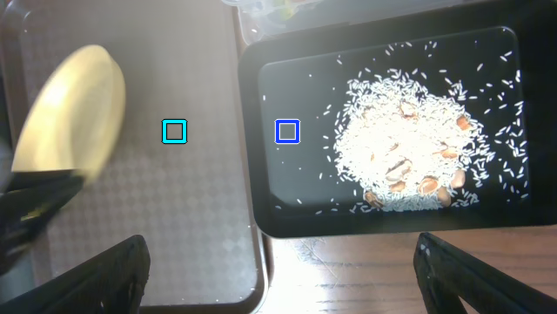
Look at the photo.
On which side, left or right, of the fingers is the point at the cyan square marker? left
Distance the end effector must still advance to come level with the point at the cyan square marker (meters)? 0.232 m
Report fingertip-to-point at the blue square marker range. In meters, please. 0.213 m
